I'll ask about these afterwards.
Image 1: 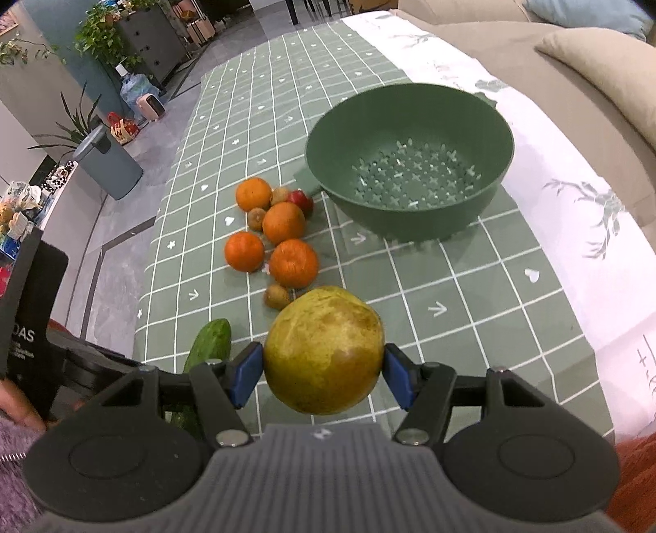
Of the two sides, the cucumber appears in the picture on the left.
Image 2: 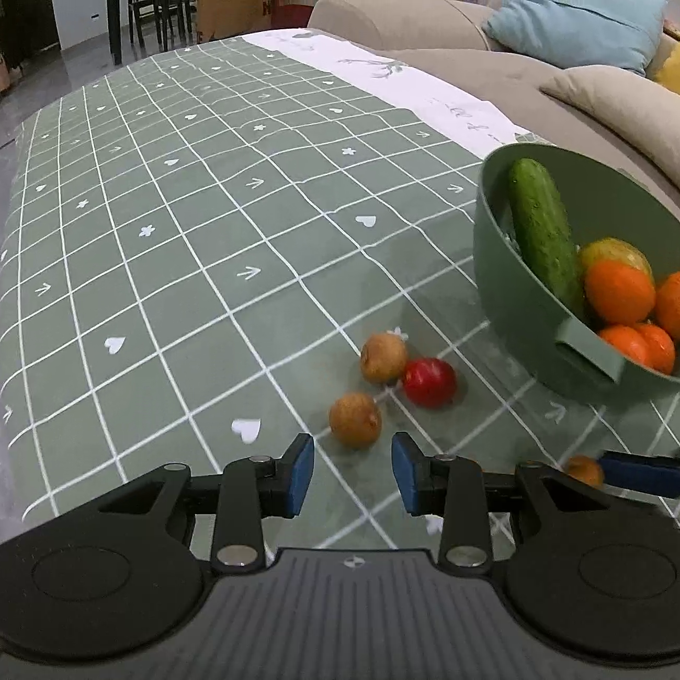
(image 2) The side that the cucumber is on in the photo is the right.
